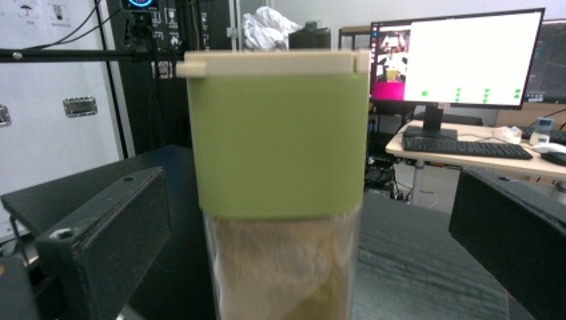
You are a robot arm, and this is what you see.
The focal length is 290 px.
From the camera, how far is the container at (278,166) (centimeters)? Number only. 8.8
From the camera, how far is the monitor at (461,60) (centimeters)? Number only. 115.9
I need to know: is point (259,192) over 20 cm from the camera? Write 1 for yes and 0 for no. 0
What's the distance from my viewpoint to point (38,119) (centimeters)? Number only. 149.3
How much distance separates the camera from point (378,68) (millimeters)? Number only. 1332
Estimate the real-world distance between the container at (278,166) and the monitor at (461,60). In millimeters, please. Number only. 1351
